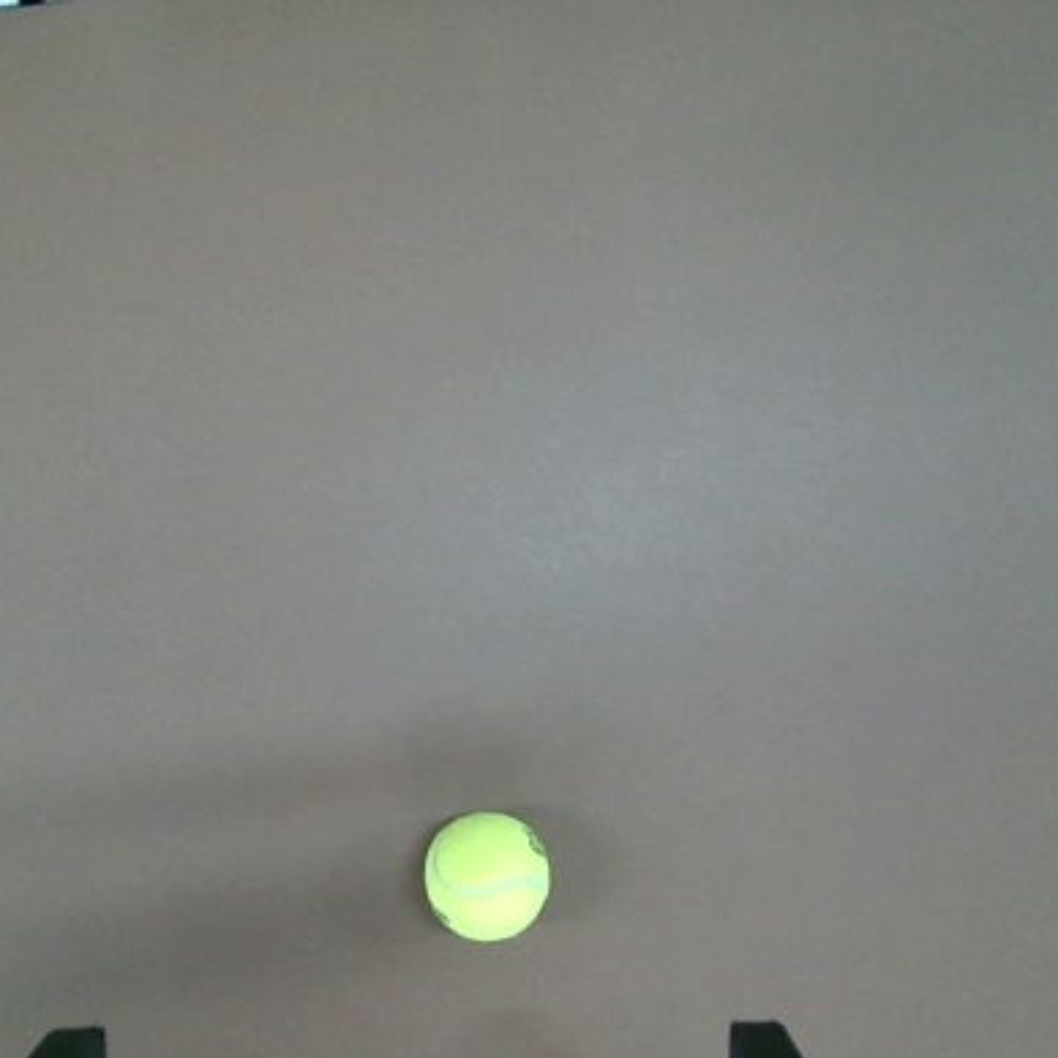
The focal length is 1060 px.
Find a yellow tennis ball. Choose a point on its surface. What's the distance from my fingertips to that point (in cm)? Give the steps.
Where the fingertips would meet: at (420, 1042), depth: about 16.4 cm
Yellow tennis ball: at (486, 871), depth: about 54.1 cm
Forward = object depth - fingertip depth = 54.1 - 16.4 = 37.7 cm
Right of the fingertips: about 0.9 cm
Down from the fingertips: about 4.9 cm
Distance = sqrt(forward^2 + right^2 + down^2) = sqrt(37.7^2 + 0.9^2 + 4.9^2) = 38.0 cm
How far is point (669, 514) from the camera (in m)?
0.593
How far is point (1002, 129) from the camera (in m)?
0.588
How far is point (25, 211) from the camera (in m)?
0.581
